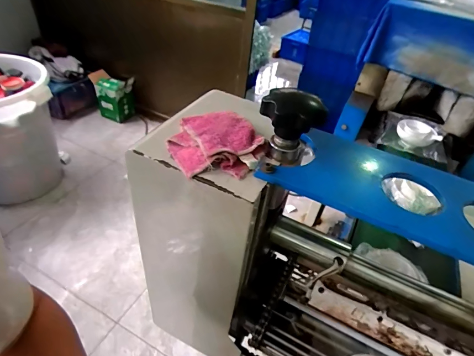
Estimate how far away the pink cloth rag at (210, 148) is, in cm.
38.7
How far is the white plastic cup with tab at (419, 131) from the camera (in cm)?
97.9
